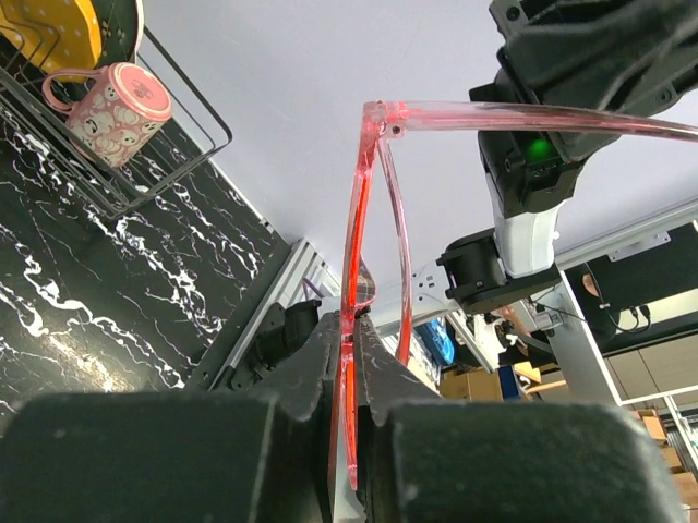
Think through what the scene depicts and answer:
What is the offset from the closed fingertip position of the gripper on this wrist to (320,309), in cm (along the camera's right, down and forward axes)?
(-4.4, 4.7, 48.8)

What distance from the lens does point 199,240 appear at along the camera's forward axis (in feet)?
2.312

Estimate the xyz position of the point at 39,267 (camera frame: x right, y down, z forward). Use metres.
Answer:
(-0.361, 0.002, 0.489)

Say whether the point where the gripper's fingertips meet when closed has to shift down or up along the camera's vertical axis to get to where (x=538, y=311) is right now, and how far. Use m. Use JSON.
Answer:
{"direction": "down", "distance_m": 0.094}

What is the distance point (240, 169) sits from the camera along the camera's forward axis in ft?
2.850

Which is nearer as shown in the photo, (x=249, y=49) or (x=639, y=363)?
(x=249, y=49)

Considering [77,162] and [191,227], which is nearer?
[77,162]

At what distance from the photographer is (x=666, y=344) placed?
393.2 cm

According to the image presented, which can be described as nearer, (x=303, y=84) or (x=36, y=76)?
(x=36, y=76)

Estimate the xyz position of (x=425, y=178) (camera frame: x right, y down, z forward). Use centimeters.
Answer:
(14.6, -17.0, 82.7)

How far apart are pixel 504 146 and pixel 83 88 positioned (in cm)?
57.1

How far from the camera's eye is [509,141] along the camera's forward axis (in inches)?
12.25

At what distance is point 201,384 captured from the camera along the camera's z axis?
0.600 m

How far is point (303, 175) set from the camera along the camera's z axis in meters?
0.871

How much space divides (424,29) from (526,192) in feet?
1.596

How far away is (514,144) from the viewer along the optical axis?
0.308 metres

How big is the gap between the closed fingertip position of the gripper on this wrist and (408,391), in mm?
67

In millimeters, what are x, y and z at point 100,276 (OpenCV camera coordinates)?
(-321, 14, 543)

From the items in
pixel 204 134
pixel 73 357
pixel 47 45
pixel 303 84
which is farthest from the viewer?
pixel 204 134

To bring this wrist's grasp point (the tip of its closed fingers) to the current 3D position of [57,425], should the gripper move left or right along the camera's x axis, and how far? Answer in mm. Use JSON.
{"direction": "left", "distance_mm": 21}

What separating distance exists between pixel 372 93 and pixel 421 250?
0.345 metres

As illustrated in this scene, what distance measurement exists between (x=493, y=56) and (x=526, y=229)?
1.335 ft

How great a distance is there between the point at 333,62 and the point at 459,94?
224mm

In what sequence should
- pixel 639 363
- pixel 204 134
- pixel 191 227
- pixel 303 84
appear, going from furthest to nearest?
pixel 639 363
pixel 204 134
pixel 303 84
pixel 191 227

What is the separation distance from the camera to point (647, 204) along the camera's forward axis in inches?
30.35

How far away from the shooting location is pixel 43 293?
1.577 ft

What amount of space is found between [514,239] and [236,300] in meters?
0.465
